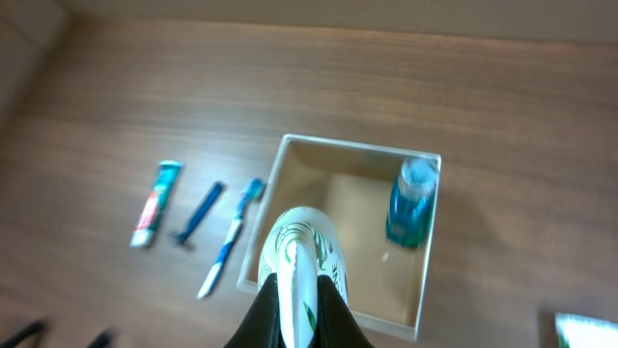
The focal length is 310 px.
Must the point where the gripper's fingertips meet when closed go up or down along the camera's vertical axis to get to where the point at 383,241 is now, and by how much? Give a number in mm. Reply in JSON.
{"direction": "down", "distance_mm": 57}

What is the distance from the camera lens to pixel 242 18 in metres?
0.61

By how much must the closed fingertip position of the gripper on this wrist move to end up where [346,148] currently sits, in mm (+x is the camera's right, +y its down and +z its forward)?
(49, -64, 285)

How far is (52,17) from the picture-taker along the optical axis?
720 millimetres

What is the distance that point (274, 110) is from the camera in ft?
1.75

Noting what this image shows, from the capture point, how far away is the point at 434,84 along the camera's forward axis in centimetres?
49.4

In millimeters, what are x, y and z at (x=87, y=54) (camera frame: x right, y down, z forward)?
(-485, -262, 687)

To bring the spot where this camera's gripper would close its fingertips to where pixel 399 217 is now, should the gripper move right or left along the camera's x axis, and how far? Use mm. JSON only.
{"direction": "right", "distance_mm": 92}

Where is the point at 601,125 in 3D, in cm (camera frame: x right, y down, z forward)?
(40.2, -6.5, 42.3)

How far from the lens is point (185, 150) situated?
1.773 feet

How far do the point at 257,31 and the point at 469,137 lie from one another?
0.43 m

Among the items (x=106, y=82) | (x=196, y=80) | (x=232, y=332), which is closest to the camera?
(x=232, y=332)

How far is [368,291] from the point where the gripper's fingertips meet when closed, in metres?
0.34

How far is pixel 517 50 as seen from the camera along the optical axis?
487 millimetres

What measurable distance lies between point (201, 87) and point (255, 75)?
106 millimetres

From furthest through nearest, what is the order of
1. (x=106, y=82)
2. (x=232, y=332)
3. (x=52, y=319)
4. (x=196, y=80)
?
(x=106, y=82) → (x=196, y=80) → (x=52, y=319) → (x=232, y=332)

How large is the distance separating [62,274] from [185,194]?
0.770ft

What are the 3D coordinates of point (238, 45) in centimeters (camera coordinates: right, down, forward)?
(-13.2, -24.6, 60.6)

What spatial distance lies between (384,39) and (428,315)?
1.441 ft

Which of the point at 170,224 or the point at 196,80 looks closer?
the point at 170,224

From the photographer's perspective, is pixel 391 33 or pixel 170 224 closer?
pixel 170 224

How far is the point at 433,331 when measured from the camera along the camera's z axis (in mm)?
374

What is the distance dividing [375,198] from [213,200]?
0.25 meters

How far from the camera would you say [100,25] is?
0.72 metres

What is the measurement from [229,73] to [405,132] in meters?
0.34

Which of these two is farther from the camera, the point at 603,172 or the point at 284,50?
the point at 284,50

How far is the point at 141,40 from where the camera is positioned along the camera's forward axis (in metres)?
0.67
